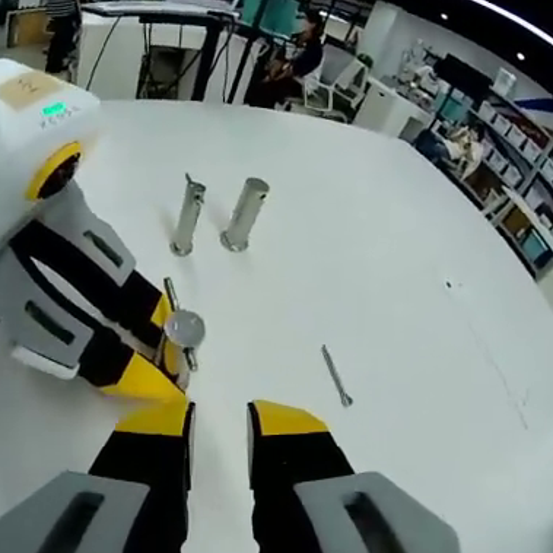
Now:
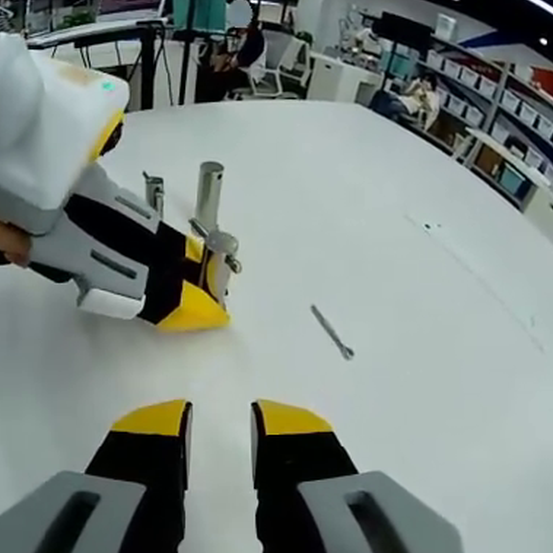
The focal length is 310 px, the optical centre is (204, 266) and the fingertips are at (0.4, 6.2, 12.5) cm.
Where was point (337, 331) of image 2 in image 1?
[341, 377]
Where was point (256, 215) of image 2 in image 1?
[287, 238]
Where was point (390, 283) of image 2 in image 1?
[401, 336]
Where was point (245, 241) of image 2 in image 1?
[272, 265]
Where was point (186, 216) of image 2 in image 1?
[217, 229]
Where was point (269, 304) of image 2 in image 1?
[281, 335]
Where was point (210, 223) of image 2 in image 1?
[241, 241]
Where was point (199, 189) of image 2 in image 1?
[239, 204]
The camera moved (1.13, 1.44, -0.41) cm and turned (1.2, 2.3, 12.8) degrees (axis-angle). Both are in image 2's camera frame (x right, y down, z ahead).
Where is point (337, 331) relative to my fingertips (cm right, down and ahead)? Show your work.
In image 1: (341, 377)
Lens distortion: too large to triangulate
Estimated depth ≈ 21.4 cm
Right of the camera ≈ 10.0 cm
Down from the camera ≈ 4.9 cm
Offset = (right, down, depth) − fingertips = (10.0, 4.9, 21.4) − (0.4, 6.2, 12.5) = (9.6, -1.3, 8.9) cm
Between the fingers? no
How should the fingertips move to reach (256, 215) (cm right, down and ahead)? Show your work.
In image 1: (287, 238)
Lens distortion: small
Without the rotation = (287, 238) rotated by (-1.2, -2.3, -12.8) degrees = (266, 229)
Parallax in y = 229 − 215 = 14 px
Pixels from centre = 229 − 266 = -37 px
Depth = (focal length × move down − pixels from centre × move ahead) ÷ parallax = (310 × 1.44 − (-37) × (-0.41)) ÷ 14 = (446.4 − 15.17) ÷ 14 = 431.23 ÷ 14 = 30.8 cm
Right of the camera = (x − centre x) × depth ÷ focal length = (256 − 204) × 30.8 ÷ 310 = 5.2 cm
Down from the camera = (y − centre y) × depth ÷ focal length = (215 − 266) × 30.8 ÷ 310 = -5.1 cm
Offset = (right, down, depth) − fingertips = (5.2, -5.1, 30.8) − (0.4, 6.2, 12.5) = (4.8, -11.3, 18.3) cm
Between the fingers? no
